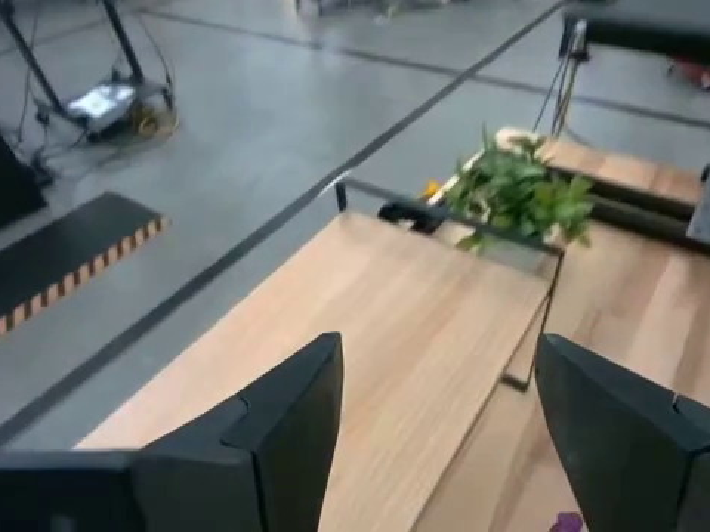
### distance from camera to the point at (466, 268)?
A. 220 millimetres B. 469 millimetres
B

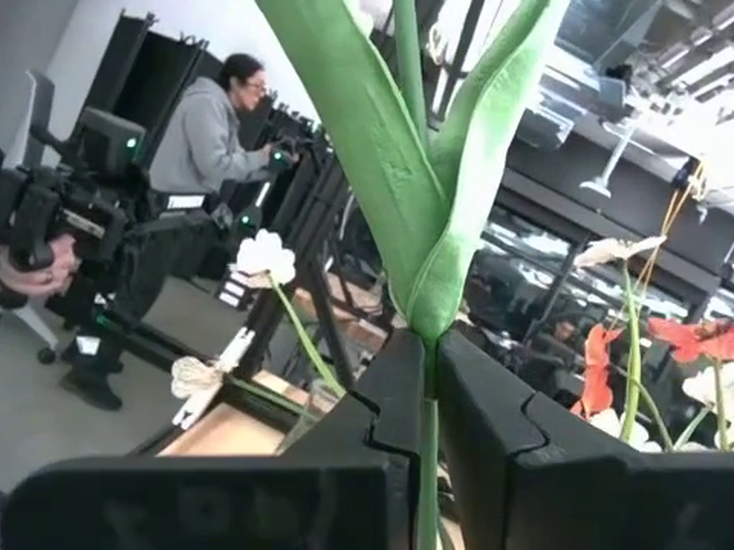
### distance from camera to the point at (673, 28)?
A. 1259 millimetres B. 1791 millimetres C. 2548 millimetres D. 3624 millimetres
C

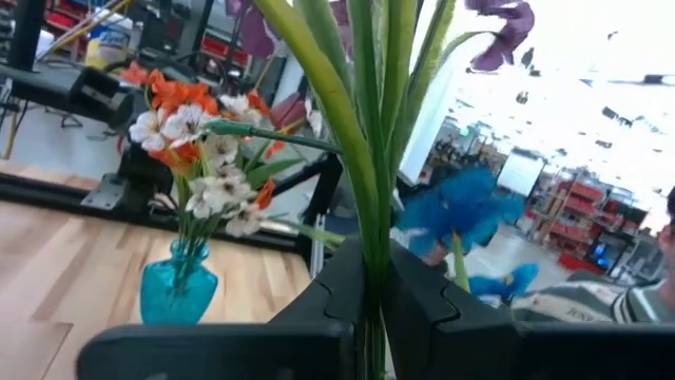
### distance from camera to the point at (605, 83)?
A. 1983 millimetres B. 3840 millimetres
B

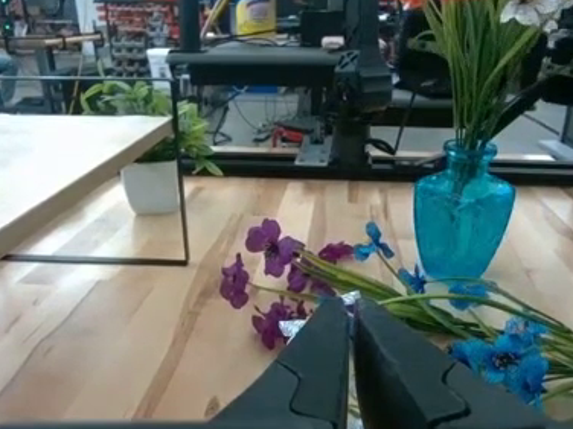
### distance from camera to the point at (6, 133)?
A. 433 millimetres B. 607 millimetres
A

